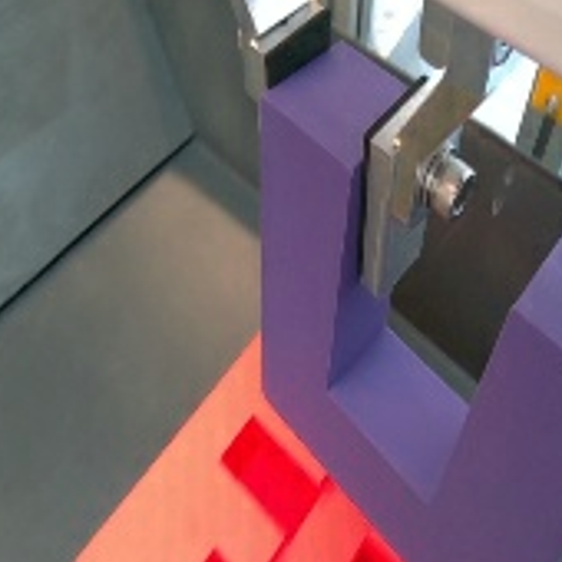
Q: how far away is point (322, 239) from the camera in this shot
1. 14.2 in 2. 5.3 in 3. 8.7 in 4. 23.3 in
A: 2
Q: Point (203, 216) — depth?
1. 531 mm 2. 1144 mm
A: 1
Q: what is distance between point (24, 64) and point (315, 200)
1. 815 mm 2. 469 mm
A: 2
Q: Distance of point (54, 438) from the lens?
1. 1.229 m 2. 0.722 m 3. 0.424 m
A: 3
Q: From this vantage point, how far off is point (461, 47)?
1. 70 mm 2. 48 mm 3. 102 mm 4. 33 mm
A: 3
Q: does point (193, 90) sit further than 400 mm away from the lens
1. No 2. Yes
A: 2
